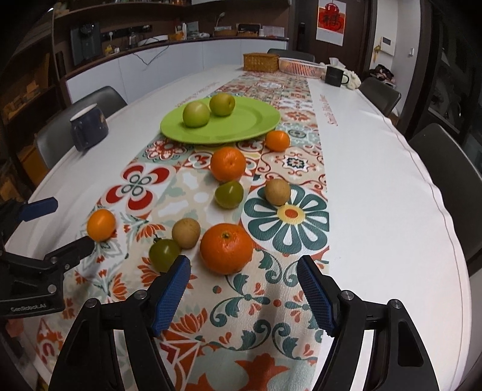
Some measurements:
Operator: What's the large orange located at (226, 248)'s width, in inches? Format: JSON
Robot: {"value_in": 1.6}
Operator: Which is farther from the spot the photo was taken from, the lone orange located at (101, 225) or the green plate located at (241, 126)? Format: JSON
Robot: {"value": "green plate"}
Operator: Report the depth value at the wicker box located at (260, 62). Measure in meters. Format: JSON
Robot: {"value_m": 0.696}
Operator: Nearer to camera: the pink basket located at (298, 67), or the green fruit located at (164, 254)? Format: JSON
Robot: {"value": "green fruit"}
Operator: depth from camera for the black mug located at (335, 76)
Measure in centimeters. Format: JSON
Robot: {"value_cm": 62.6}
